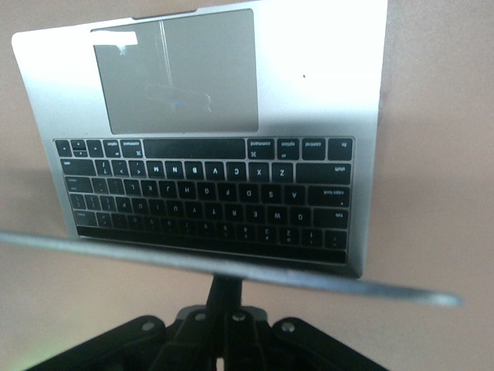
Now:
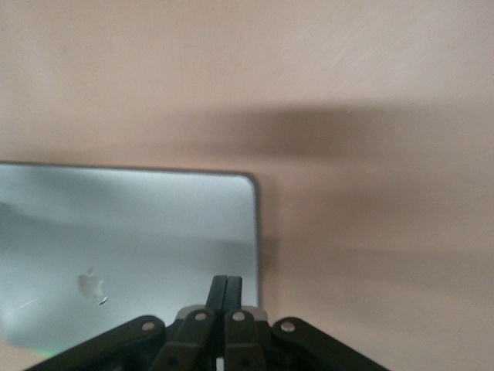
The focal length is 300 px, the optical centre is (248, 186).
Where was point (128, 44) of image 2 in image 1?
out of view
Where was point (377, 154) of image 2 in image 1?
out of view
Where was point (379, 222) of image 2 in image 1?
out of view
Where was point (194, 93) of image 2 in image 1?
out of view
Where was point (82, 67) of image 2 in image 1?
out of view
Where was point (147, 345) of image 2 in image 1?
on the gripper
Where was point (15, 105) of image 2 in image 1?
out of view
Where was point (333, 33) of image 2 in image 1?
out of view
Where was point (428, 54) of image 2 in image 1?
out of view
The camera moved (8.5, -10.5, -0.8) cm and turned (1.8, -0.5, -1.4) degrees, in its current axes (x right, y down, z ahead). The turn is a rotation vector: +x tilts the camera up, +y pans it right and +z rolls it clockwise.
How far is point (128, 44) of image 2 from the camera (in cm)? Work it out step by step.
Same point in image 1: out of view, so can't triangulate
Depth by eye ≈ 19.6 cm
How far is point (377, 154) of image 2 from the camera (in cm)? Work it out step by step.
Same point in image 1: out of view, so can't triangulate
Depth by eye ≈ 17.4 cm
